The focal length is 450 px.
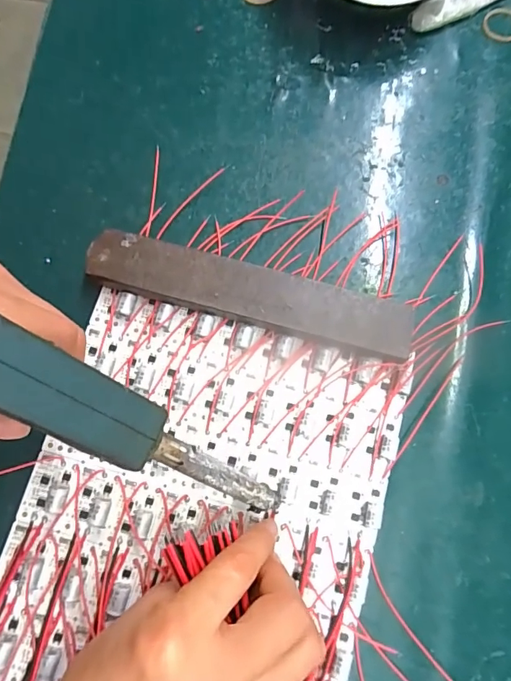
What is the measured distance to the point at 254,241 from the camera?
11.67 inches

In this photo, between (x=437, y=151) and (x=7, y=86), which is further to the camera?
(x=7, y=86)

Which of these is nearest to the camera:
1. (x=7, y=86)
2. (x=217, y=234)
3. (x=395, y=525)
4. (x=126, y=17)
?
(x=395, y=525)

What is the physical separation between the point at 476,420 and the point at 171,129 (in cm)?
28.1

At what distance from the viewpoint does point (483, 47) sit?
0.32 m

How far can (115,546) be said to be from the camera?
26.2 centimetres

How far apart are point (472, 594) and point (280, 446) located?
0.456ft

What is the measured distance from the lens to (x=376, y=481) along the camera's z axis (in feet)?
0.88

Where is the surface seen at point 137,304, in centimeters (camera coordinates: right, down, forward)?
(-7.5, -2.3, 28.4)

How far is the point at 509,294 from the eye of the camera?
28.8cm

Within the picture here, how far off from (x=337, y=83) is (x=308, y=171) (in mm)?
74

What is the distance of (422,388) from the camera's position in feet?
0.90

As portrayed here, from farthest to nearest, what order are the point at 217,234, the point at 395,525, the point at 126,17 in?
the point at 126,17, the point at 217,234, the point at 395,525

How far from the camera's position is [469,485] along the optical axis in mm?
270

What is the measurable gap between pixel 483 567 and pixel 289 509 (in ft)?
0.39

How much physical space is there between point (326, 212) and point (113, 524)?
232 mm

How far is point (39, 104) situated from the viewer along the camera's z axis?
1.039 feet

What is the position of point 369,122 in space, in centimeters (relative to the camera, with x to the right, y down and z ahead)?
(8.0, -15.3, 30.8)

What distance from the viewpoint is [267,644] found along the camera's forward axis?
189 millimetres

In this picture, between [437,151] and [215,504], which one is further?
[437,151]

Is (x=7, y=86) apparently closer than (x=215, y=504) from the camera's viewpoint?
No

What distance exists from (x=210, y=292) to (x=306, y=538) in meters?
0.16

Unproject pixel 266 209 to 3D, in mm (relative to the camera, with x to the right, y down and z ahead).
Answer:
(7, -86, 293)
